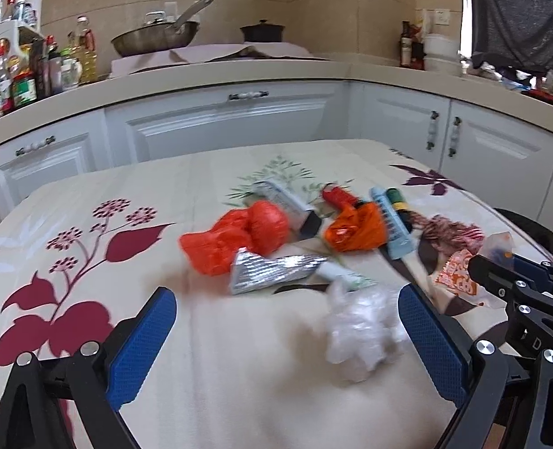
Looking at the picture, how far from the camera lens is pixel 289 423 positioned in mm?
120

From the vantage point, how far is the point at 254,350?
0.532 ft

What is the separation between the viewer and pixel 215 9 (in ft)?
3.138

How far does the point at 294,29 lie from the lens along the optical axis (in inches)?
44.82

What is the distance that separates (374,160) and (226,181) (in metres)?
0.256

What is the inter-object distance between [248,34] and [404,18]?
744mm

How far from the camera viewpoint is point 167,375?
14.3cm

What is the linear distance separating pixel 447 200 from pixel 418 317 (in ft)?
0.982

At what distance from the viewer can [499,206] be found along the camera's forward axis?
565mm

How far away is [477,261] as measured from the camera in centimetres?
14.0

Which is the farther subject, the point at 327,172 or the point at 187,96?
the point at 187,96

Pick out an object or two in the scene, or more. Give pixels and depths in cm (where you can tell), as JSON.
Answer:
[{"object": "red bag", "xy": [237, 237], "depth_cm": 20.6}, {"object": "counter", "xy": [237, 78], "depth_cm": 66.3}, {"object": "foil wrapper", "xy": [269, 275], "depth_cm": 20.4}, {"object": "floral tablecloth", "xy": [112, 190], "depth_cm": 37.8}, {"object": "crumpled clear bag", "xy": [361, 327]}]

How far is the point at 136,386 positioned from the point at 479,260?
0.190m

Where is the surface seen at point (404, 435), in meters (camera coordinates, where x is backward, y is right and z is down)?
(-0.104, 0.067, 0.116)

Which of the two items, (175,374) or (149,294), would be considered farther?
(149,294)

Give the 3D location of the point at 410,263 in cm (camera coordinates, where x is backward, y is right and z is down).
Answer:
(-22.6, 12.0, 3.6)

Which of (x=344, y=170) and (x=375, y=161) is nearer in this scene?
(x=344, y=170)

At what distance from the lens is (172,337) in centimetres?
16.9
